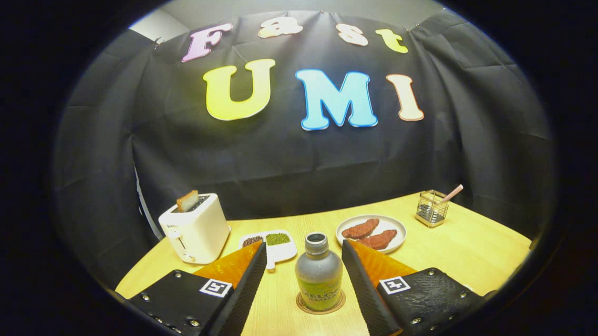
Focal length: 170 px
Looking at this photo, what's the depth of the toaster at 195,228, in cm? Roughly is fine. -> 29 cm.
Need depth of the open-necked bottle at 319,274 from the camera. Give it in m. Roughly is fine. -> 0.13 m.
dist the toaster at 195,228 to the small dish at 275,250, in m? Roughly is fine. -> 0.20 m.
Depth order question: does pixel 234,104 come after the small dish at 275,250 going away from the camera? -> Yes.
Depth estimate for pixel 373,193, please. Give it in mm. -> 691 mm.
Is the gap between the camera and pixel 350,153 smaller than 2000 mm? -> Yes.
